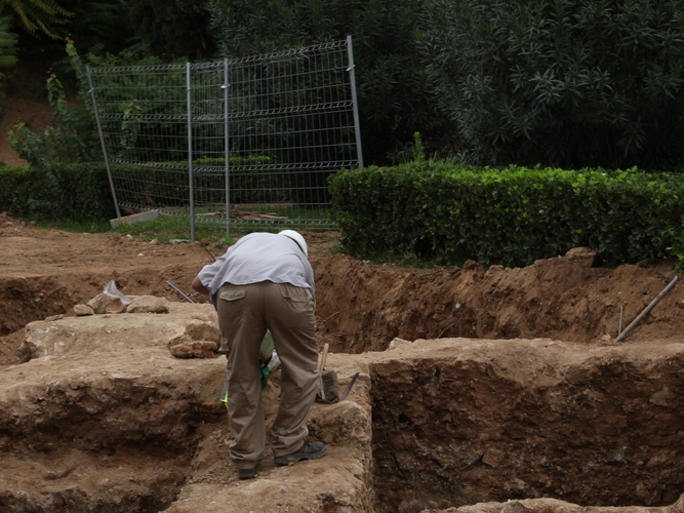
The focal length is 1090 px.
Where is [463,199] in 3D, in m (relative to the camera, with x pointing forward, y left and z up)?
(9.20, -1.00, 0.47)

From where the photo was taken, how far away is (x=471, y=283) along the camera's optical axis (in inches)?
349

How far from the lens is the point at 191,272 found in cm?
1037

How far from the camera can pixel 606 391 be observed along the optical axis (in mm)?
6634

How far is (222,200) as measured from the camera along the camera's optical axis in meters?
13.2

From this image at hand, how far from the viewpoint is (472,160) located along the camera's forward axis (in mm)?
11382

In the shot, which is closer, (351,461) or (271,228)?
(351,461)

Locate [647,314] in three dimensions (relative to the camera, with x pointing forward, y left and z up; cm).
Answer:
(748, -204, -39)

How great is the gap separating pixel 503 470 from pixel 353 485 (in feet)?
6.32

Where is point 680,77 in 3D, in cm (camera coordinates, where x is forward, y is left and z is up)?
(966, -288, 153)

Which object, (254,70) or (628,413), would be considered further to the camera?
(254,70)

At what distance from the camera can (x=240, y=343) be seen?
5.27m

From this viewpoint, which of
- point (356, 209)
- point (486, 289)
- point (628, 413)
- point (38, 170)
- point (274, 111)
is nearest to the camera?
point (628, 413)

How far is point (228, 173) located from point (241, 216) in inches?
29.4

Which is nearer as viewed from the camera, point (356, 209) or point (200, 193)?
point (356, 209)

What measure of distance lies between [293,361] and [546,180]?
3847 millimetres

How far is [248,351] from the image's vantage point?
5.29m

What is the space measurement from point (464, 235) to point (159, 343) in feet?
10.5

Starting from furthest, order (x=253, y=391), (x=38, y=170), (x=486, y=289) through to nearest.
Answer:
(x=38, y=170), (x=486, y=289), (x=253, y=391)

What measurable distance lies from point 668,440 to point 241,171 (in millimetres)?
7176

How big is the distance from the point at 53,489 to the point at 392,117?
899 centimetres

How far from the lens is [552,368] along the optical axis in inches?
263

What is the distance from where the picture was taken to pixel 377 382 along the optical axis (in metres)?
6.64
